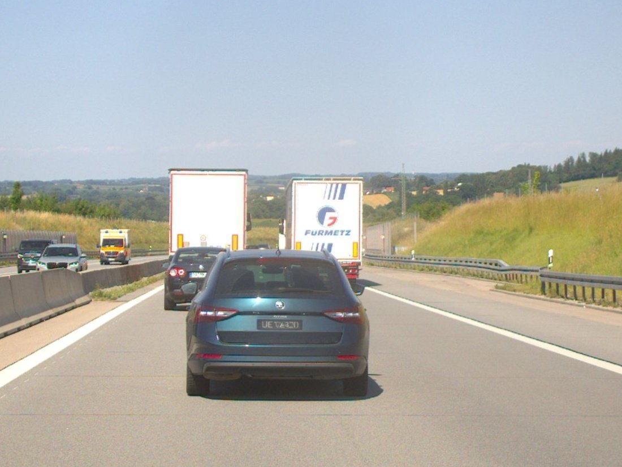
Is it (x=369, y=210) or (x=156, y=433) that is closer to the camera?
(x=156, y=433)

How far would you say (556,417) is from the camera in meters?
17.3

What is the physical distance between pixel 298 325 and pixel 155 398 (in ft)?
8.20

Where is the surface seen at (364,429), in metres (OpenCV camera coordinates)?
(0.44, 1.60, 15.93)

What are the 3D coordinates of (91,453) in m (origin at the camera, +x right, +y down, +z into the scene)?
(-1.59, 1.59, 14.06)

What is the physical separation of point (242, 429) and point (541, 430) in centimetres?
247

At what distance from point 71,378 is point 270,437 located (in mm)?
6872

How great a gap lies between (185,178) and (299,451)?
48.6 meters

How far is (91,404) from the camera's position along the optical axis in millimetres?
18301

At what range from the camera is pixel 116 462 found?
533 inches

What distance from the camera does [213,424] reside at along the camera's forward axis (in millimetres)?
16427

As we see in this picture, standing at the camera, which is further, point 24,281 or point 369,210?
point 369,210

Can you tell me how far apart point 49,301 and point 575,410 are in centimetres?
2214

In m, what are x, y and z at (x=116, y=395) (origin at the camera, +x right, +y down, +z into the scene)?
(-1.91, 1.59, 19.05)

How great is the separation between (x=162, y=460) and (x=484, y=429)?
3.44 meters

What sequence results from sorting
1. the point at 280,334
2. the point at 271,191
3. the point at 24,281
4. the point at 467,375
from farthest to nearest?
1. the point at 271,191
2. the point at 24,281
3. the point at 467,375
4. the point at 280,334

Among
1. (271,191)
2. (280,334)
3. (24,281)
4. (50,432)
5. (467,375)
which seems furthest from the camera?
(271,191)

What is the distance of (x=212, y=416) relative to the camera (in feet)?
56.0

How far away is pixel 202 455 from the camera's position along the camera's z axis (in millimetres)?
14026

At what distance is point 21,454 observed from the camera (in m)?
14.0

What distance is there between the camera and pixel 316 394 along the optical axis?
63.9 ft

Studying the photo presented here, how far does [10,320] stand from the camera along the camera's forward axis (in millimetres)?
32057

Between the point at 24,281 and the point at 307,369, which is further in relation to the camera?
the point at 24,281
